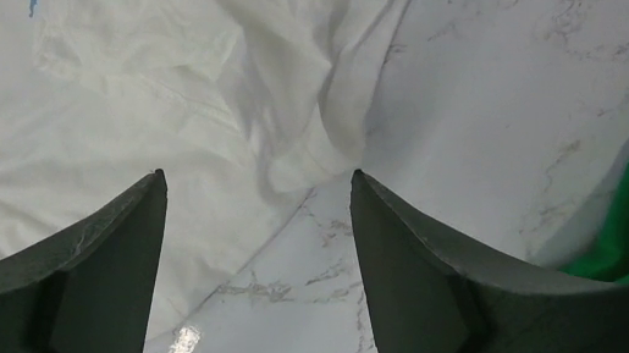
Which vertical edge of the frame is not the closest one to the fabric at 623,254, left or right?
Answer: Left.
If the robot kept only the left half of the image, would the part of the fabric at 623,254 still be visible?
Answer: No.
